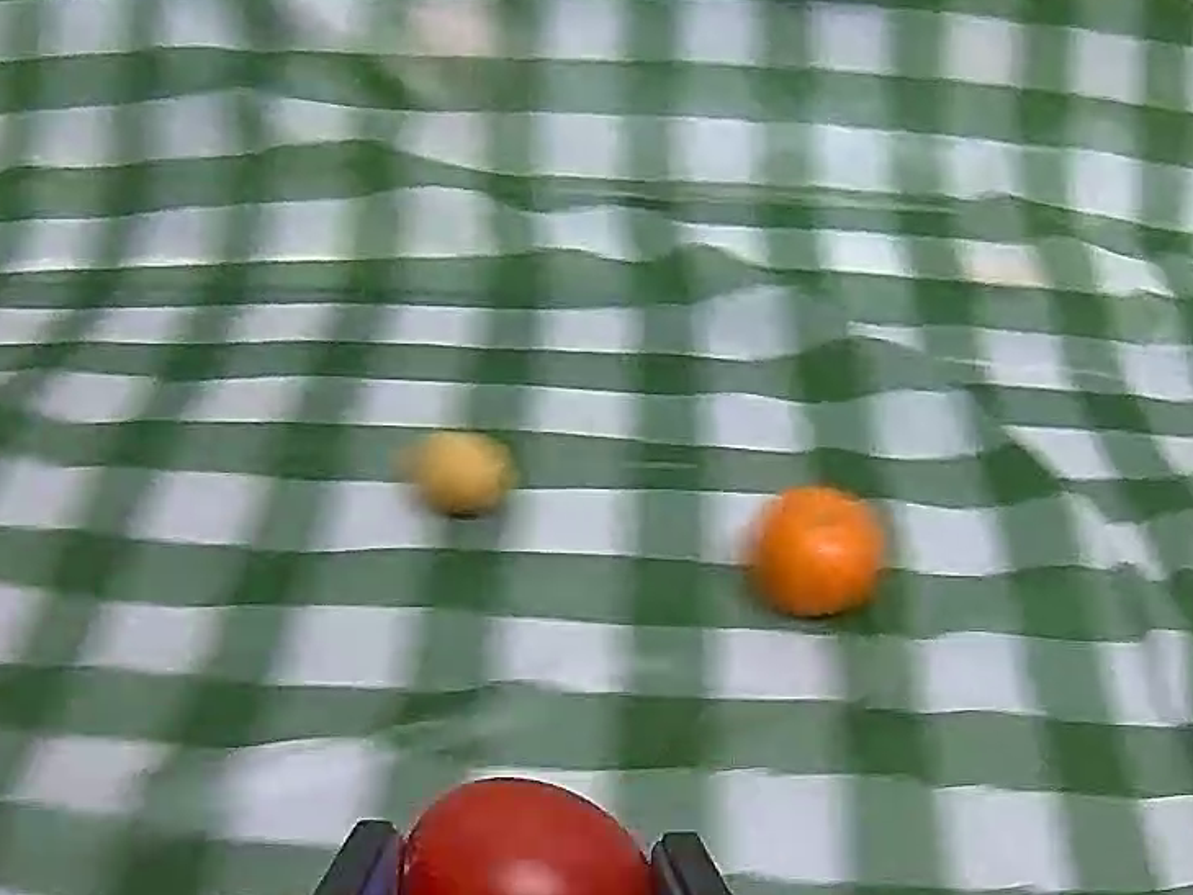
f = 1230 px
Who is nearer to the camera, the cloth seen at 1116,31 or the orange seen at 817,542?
The orange

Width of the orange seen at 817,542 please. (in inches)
1.5 in

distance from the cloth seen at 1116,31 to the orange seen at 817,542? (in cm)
33.7 cm

